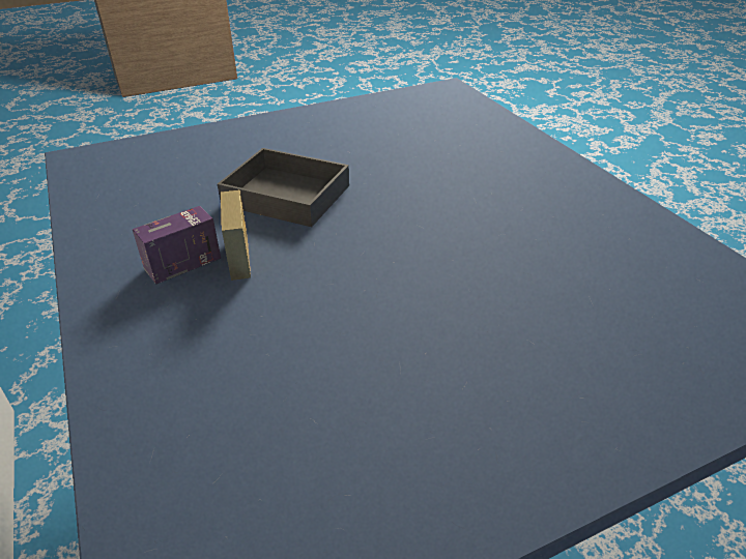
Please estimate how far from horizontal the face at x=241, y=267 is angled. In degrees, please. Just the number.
90
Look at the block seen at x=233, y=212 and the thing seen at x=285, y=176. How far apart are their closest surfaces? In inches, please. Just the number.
2.5
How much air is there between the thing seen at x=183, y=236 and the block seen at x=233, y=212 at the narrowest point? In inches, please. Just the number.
0.5
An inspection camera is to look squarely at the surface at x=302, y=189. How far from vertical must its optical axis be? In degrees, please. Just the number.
0
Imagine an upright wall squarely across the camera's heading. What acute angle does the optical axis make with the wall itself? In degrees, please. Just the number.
52
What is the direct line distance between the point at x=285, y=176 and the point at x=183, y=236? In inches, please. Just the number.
11.4
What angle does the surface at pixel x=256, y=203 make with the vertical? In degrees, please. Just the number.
0
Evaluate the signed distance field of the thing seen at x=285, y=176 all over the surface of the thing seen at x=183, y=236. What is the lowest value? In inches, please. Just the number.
4.0
